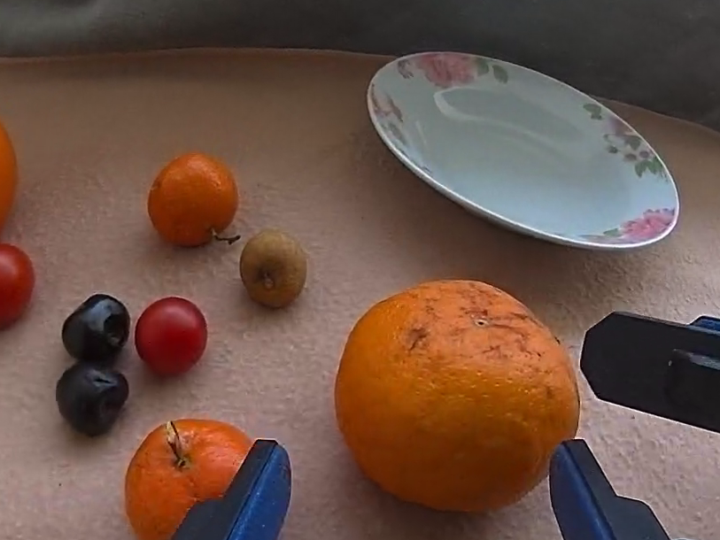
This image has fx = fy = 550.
Input: In a y-up frame laid over the photo, is the y component of the offset vector from the large rough orange at (457, 393) toward the brown longan at (273, 268) negative or positive?
Output: Positive.
Input: Should the camera pan left to bring the empty floral plate at (524, 146) to the centre of the shot?
Output: No.
Input: A guess about which side of the large rough orange at (457, 393) the brown longan at (273, 268) is on turned out incorrect. Which side was guessed, left or right?
Output: Right.
Input: If the brown longan at (273, 268) were turned to face the large rough orange at (457, 393), would it be facing to the left or right in the photo?
Output: Right.
Input: When adding a border on one side to centre the empty floral plate at (524, 146), which side gets the border, left or right?
Output: Right.
Input: Suppose the image is a map with north at the top. Is the brown longan at (273, 268) north of the large rough orange at (457, 393)?
Output: Yes.
